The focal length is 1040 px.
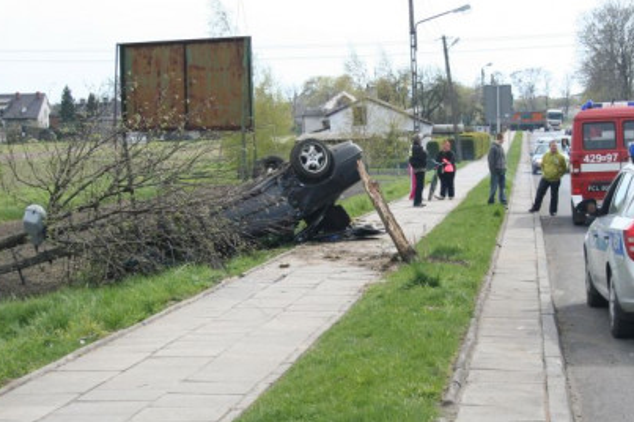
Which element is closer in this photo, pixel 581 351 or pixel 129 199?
pixel 581 351

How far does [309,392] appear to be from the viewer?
6808mm

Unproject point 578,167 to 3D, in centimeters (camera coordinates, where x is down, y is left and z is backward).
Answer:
(-92, -554, -2178)

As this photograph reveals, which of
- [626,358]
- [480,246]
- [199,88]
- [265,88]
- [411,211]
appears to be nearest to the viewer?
[626,358]

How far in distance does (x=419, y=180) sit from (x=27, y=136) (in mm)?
14157

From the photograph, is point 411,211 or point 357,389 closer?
point 357,389

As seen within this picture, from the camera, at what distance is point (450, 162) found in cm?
2947

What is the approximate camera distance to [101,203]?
13.6m

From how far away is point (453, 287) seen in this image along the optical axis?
11.6 m

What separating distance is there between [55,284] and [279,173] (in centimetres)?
415

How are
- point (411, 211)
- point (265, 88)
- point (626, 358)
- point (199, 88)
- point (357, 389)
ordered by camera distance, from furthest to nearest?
point (265, 88) → point (411, 211) → point (199, 88) → point (626, 358) → point (357, 389)

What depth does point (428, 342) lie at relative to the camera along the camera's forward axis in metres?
8.43

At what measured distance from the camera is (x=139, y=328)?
10.1 m

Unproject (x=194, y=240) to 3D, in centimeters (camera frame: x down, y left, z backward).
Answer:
(39, 166, -1422)

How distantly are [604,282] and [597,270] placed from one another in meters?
0.47

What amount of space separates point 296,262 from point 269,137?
30086 mm

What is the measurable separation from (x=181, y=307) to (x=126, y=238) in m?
2.34

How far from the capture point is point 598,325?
33.1 feet

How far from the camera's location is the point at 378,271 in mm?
14152

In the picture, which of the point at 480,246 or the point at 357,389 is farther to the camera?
the point at 480,246

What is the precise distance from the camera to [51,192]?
1323 cm

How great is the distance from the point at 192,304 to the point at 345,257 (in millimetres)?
4508

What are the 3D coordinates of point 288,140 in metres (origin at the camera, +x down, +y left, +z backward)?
(-3.12, 1.25, -46.45)
